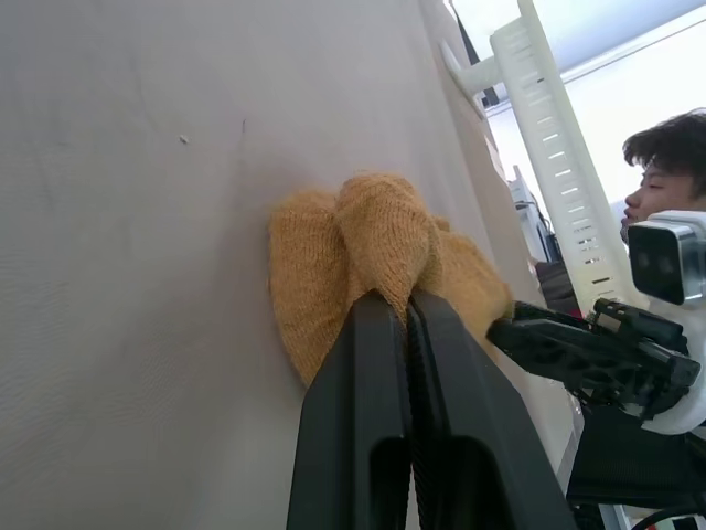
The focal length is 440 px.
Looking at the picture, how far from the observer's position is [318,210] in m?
0.12

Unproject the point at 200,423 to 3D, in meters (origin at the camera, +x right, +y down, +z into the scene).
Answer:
(-0.030, 0.030, 0.085)

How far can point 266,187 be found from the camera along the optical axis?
0.13 metres

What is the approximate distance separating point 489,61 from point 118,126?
1.711 feet

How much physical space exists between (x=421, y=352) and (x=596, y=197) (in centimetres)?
37.3

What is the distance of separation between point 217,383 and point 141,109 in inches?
2.48

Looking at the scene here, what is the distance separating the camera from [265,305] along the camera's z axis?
11.1 centimetres

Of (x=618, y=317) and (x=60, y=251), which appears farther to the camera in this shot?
(x=618, y=317)

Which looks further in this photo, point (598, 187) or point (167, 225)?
point (598, 187)

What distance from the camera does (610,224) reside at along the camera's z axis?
36.8 cm

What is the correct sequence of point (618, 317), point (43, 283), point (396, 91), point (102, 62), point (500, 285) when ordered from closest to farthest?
1. point (43, 283)
2. point (102, 62)
3. point (500, 285)
4. point (618, 317)
5. point (396, 91)

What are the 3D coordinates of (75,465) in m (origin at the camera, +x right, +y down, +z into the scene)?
(-0.041, 0.030, 0.065)

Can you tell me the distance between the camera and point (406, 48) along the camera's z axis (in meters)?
0.36

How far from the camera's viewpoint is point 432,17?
539mm

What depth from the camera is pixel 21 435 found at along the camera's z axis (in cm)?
6.0

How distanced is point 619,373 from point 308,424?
0.684 ft

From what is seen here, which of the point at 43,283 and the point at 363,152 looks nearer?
the point at 43,283

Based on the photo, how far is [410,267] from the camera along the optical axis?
0.09m

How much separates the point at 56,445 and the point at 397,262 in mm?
66

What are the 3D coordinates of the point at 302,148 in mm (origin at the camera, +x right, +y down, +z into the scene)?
(-17, -42, 153)

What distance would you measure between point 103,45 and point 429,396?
0.322 feet

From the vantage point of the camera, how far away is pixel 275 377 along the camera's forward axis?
10.6cm

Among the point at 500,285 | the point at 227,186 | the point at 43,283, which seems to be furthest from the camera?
the point at 500,285
